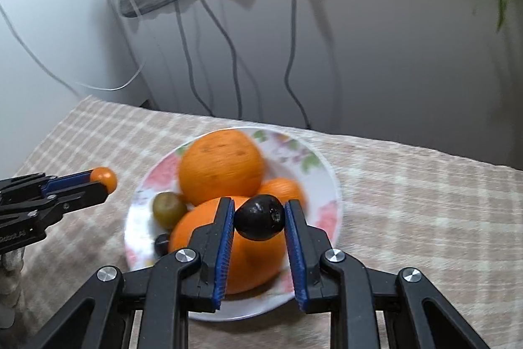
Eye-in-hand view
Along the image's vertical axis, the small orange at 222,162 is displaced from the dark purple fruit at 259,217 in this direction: up.
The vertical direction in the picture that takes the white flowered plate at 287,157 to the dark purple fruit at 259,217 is down.
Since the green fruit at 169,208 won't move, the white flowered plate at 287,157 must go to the left in the image to meet it.
